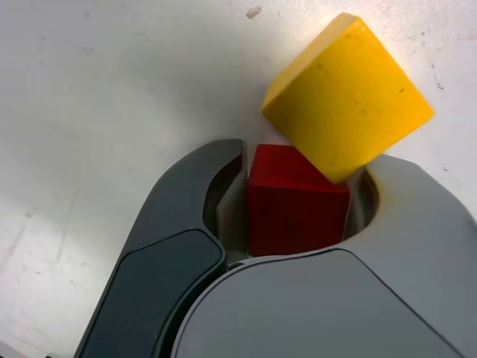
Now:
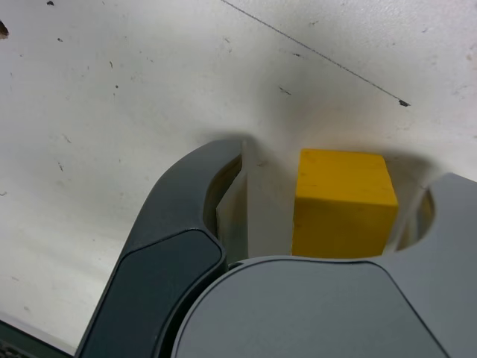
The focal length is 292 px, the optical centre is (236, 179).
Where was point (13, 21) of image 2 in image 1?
out of view
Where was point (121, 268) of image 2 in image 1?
on the gripper
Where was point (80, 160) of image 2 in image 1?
out of view
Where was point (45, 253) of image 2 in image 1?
out of view
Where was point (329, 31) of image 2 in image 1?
out of view
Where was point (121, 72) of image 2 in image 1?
out of view
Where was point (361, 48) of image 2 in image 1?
out of view
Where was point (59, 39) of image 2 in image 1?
out of view
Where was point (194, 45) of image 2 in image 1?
out of view
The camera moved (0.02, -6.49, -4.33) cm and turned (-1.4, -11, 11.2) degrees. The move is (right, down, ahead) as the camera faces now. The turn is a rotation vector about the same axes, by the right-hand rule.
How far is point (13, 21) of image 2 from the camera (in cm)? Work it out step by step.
Same point in image 1: out of view, so can't triangulate
Depth by eye ≈ 13.6 cm
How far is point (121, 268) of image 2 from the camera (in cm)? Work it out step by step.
Same point in image 1: it moves with the camera, so can't triangulate
Depth by eye ≈ 6.9 cm
